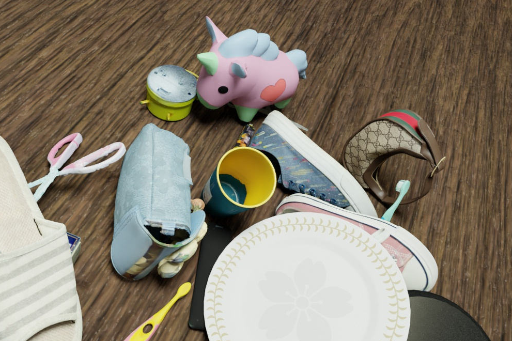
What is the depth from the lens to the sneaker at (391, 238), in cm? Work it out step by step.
Edges: (286, 197), (436, 281)
Real size across the view ≈ 23.6 cm
Size in pixels = √((436 - 286)² + (281 - 197)²) = 172 px
Focal length ≈ 470 px
Distance = focal length · real size / size in pixels = 470 · 23.6 / 172 = 64.5 cm
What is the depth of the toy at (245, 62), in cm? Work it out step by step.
Edges: (197, 56), (298, 85)
Real size across the view ≈ 16.5 cm
Size in pixels = √((298 - 197)² + (85 - 56)²) = 105 px
Distance = focal length · real size / size in pixels = 470 · 16.5 / 105 = 73.9 cm
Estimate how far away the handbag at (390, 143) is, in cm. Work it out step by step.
Edges: (366, 124), (427, 193)
Real size across the view ≈ 14.2 cm
Size in pixels = √((427 - 366)² + (193 - 124)²) = 92 px
Distance = focal length · real size / size in pixels = 470 · 14.2 / 92 = 72.5 cm
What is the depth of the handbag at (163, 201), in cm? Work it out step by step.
Edges: (153, 123), (139, 279)
Real size across the view ≈ 20.2 cm
Size in pixels = √((153 - 139)² + (279 - 123)²) = 157 px
Distance = focal length · real size / size in pixels = 470 · 20.2 / 157 = 60.5 cm
